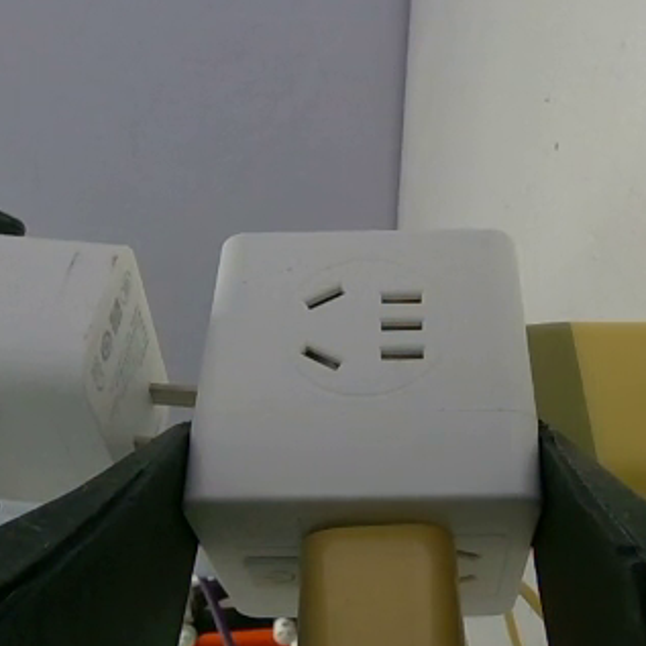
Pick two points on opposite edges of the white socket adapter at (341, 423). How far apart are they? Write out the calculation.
True size ≈ 5.7 cm
Edges: (193, 426), (535, 420)
Size in pixels = √((535 - 193)² + (426 - 420)²) = 342 px
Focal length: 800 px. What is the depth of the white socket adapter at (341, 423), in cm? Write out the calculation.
Depth = focal length · true size / size in pixels = 800 · 5.7 / 342 = 13.3 cm
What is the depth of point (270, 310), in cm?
14.5
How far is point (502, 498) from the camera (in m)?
0.126
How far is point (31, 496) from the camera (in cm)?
15.0
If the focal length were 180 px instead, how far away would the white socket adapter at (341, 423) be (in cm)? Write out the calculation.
Depth = focal length · true size / size in pixels = 180 · 5.7 / 342 = 3.0 cm
